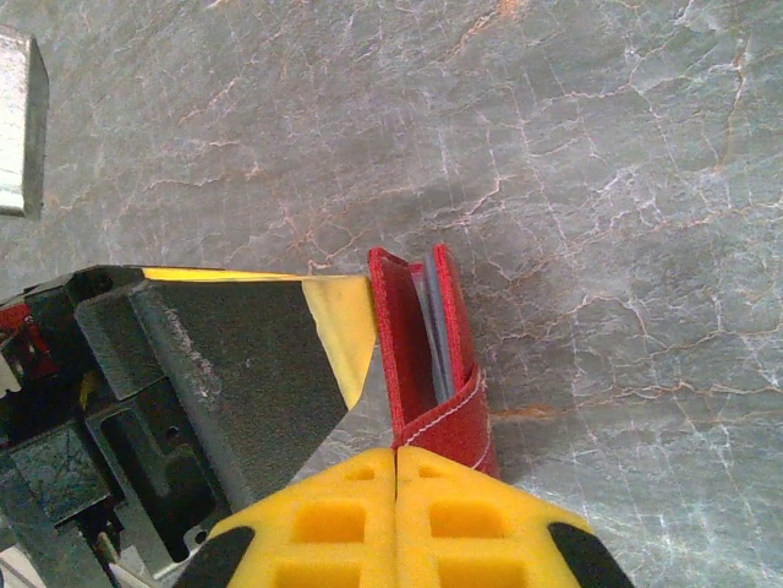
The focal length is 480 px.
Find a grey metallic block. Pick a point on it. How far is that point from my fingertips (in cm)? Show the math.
Where the fingertips would meet: pixel (398, 470), depth ≈ 9.3 cm
Grey metallic block: pixel (18, 123), depth ≈ 11.5 cm
Ahead = object depth - fingertip depth = 11.5 - 9.3 = 2.2 cm
Right of the fingertips ≈ -9.2 cm
Down from the fingertips ≈ -7.6 cm
Total distance = √(ahead² + right² + down²) = √(2.2² + (-9.2)² + (-7.6)²) = 12.1 cm
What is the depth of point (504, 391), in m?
0.203
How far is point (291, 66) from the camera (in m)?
0.249
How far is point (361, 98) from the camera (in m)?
0.229
